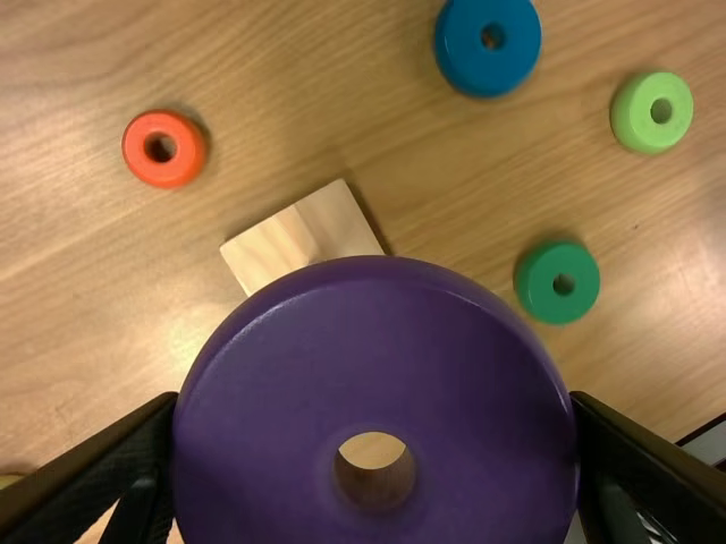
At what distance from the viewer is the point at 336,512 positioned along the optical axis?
7.7 centimetres

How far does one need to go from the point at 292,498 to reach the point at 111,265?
0.240 meters

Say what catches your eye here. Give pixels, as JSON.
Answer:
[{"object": "little orange ring", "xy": [138, 150]}, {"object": "big smooth ring", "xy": [374, 312]}]

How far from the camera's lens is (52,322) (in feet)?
0.864

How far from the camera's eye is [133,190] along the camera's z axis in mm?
261

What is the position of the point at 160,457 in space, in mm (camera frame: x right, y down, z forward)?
(-38, 35, 82)

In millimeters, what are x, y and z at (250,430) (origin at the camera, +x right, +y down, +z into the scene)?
(-19, 26, 72)

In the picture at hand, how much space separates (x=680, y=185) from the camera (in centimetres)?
32.4

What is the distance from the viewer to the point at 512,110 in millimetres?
294

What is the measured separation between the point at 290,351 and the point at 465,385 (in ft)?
0.094

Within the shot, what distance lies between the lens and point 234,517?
0.074m

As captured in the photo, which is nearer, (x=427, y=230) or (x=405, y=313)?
(x=405, y=313)

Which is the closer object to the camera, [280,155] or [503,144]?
[280,155]

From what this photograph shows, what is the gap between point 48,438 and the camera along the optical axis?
272 millimetres

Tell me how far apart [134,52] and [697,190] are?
392 millimetres

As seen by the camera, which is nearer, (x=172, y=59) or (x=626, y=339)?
(x=172, y=59)

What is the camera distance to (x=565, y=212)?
0.311 metres

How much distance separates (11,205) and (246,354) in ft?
0.858
